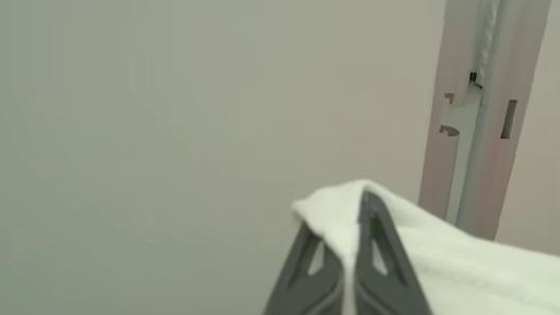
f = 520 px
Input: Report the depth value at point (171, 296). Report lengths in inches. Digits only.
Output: 19.1
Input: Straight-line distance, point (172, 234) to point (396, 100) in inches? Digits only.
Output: 8.9
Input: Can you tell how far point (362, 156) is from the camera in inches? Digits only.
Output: 17.5
